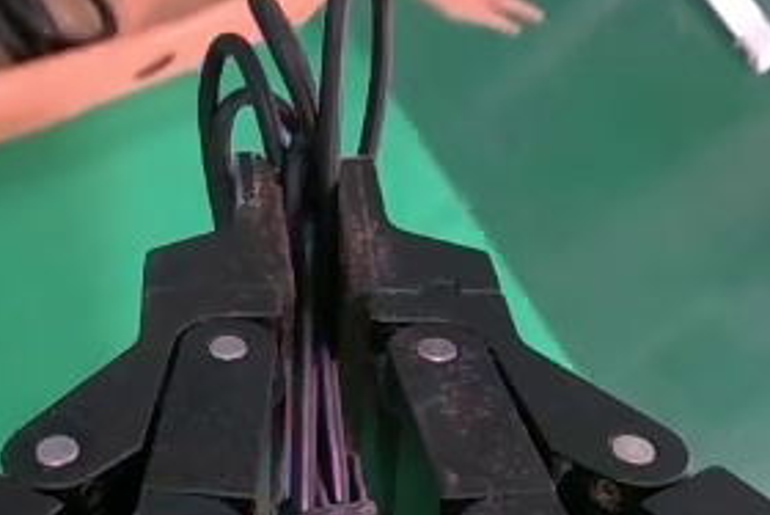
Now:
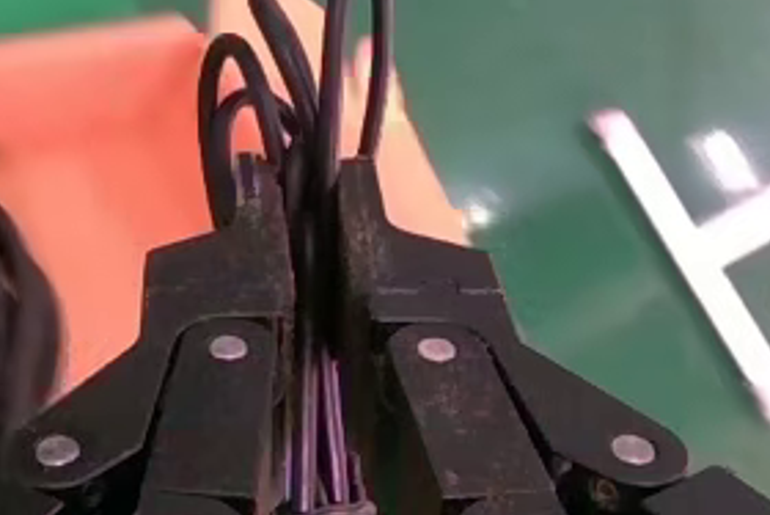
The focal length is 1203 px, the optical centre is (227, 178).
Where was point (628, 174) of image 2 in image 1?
out of view
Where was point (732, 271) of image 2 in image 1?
out of view
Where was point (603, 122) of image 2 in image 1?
out of view
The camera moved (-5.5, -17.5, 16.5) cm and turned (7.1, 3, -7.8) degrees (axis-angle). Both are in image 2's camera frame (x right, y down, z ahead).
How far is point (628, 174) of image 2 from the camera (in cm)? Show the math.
Match in image 1: out of view, so can't triangulate
Depth by eye ≈ 180.7 cm
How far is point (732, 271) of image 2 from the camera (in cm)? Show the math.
Match in image 1: out of view, so can't triangulate
Depth by eye ≈ 181.9 cm
